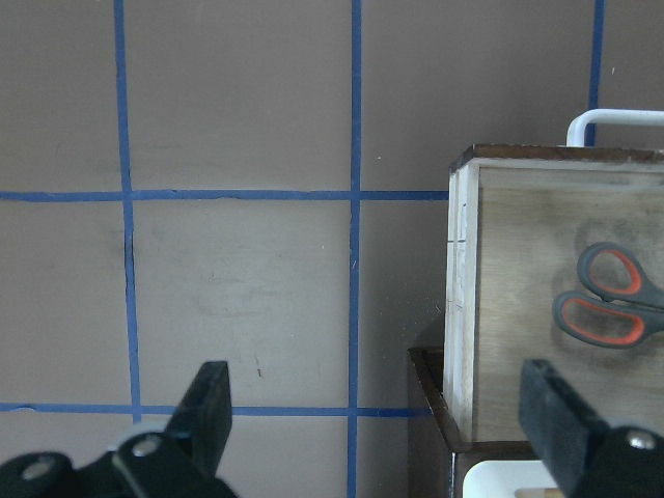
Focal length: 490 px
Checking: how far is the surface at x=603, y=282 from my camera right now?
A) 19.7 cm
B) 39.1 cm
B
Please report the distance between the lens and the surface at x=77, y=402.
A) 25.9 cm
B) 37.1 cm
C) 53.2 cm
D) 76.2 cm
C
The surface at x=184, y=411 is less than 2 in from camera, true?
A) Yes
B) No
B
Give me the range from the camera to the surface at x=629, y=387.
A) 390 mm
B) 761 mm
A
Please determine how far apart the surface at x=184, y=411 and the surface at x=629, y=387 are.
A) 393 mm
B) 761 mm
A
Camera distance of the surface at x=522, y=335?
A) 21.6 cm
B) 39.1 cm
B
